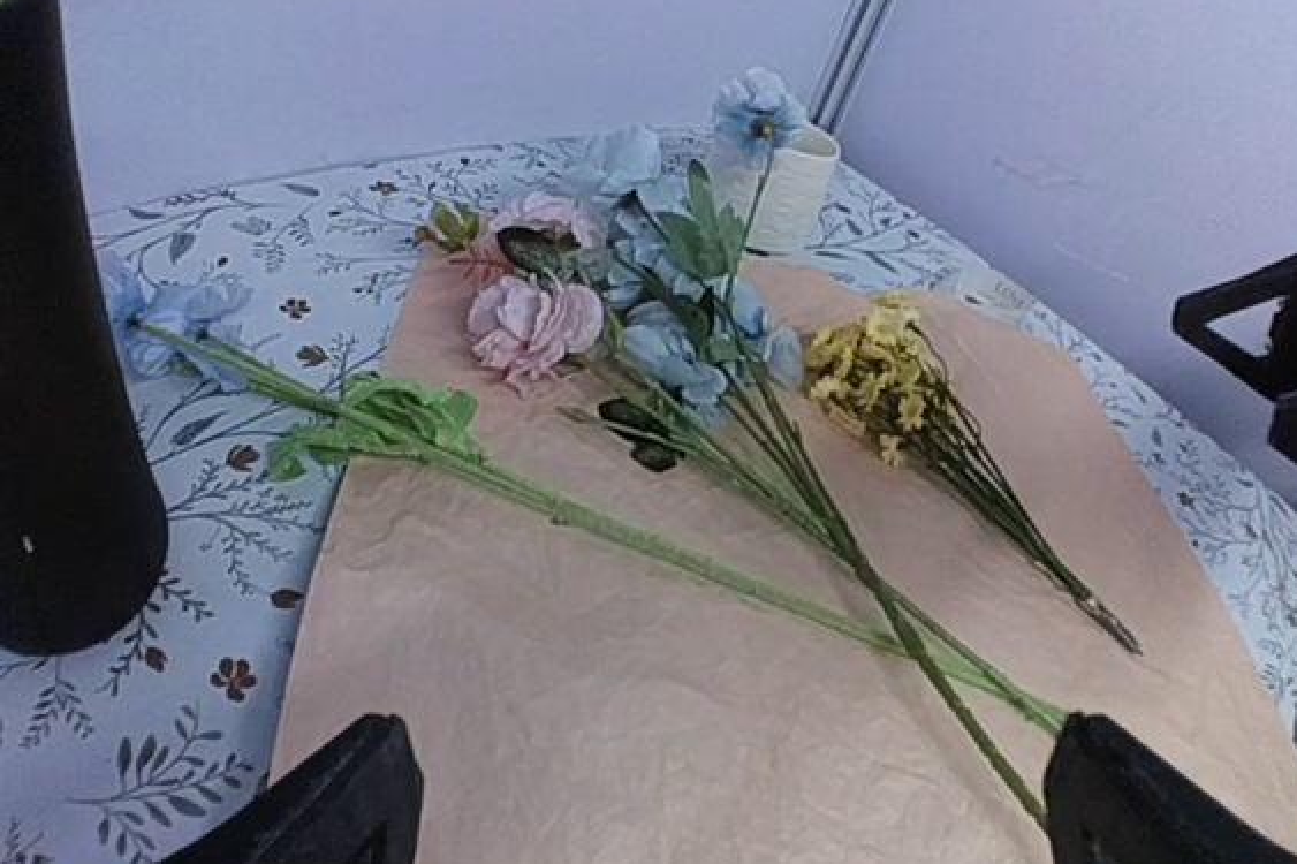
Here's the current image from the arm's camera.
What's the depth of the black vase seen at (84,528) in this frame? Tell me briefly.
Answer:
The black vase seen at (84,528) appears at a camera distance of 18.0 centimeters.
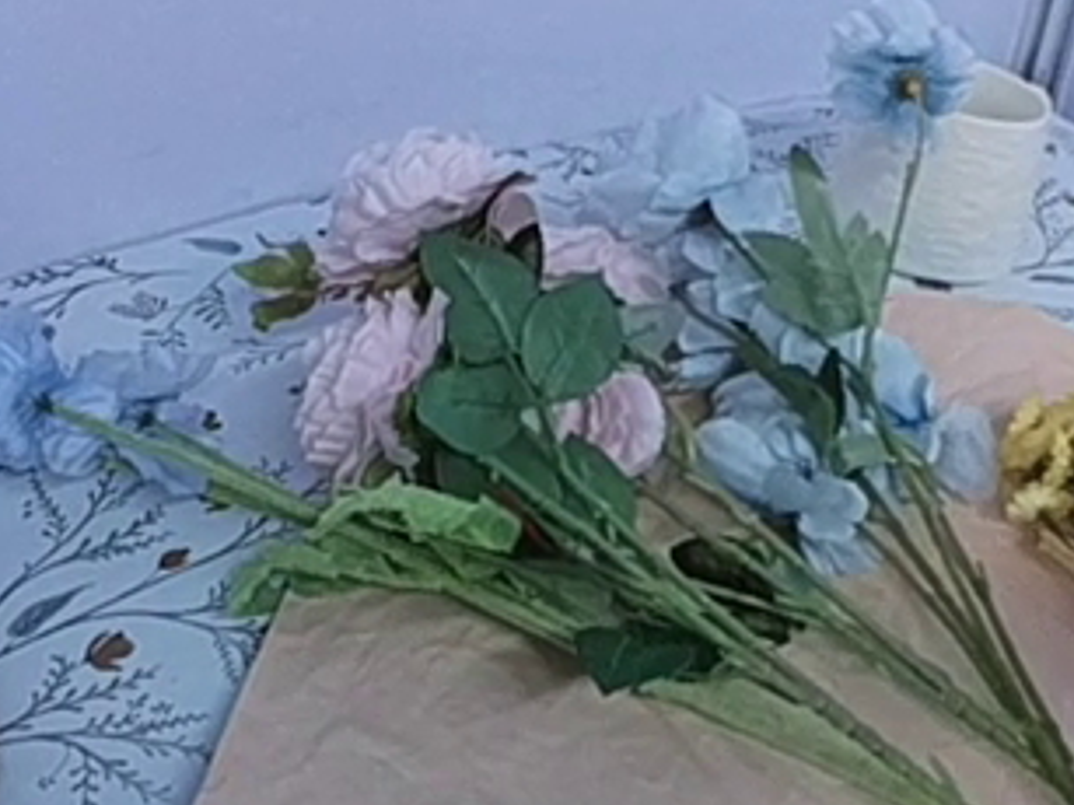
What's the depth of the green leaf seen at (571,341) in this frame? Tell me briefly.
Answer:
The green leaf seen at (571,341) appears at a camera distance of 35.8 centimeters.
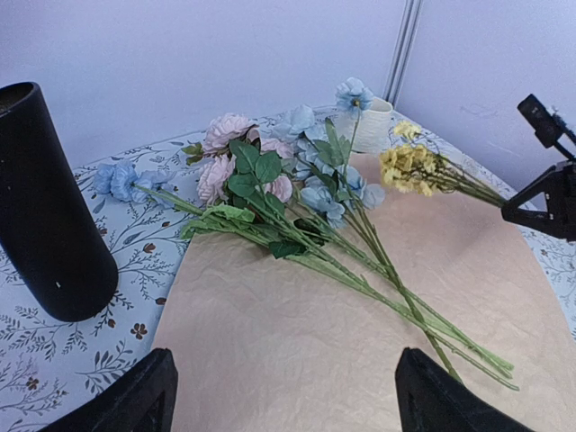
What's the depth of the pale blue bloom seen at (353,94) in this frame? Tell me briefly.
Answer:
The pale blue bloom seen at (353,94) appears at a camera distance of 42.5 centimeters.
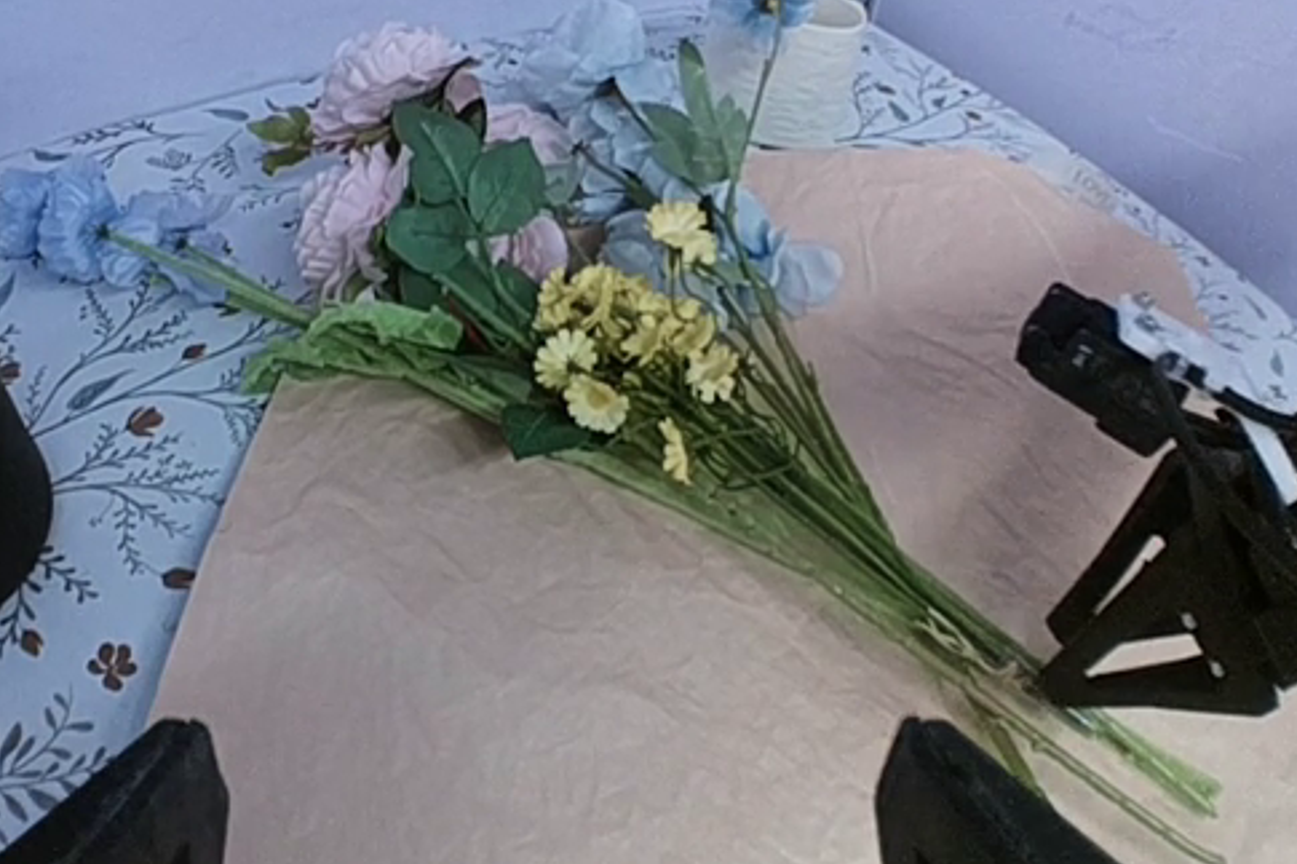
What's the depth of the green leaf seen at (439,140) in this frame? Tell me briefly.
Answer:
The green leaf seen at (439,140) appears at a camera distance of 35.2 centimeters.
